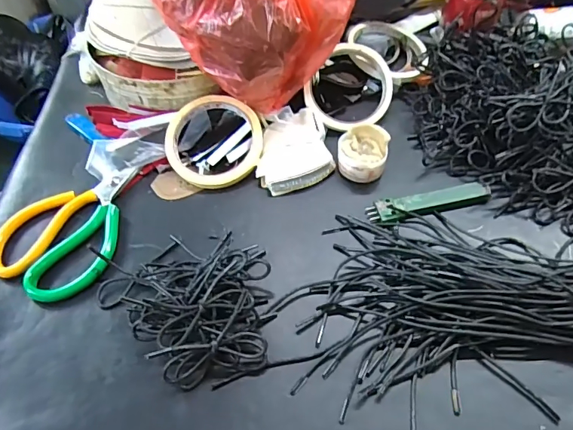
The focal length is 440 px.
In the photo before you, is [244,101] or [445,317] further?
[244,101]

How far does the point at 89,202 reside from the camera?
41.4 cm

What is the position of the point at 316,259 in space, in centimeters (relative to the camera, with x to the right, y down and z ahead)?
(2.5, 3.7, 37.3)

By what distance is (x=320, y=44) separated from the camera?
410mm

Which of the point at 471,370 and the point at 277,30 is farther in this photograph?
the point at 277,30

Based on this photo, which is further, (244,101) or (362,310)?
(244,101)

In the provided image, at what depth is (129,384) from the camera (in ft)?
1.044

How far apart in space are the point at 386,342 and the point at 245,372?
104 millimetres

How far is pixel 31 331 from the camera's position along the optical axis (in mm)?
345

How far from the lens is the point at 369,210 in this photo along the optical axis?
15.54 inches

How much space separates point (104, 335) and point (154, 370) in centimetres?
5.2

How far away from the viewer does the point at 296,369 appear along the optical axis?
317mm

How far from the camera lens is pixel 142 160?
1.402ft

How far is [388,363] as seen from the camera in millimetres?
316

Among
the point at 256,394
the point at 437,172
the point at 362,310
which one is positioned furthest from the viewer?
the point at 437,172

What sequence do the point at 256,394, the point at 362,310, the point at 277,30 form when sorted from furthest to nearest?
the point at 277,30, the point at 362,310, the point at 256,394

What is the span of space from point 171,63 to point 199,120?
0.072 metres

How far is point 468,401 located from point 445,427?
0.96 inches

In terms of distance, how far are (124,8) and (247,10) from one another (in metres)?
0.174

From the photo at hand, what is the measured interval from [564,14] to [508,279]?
335mm

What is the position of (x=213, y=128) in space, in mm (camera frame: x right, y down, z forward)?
(-74, -88, 451)

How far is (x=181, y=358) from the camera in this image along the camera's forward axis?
1.031ft

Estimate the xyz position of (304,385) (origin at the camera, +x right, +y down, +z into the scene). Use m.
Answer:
(0.013, 0.120, 0.311)
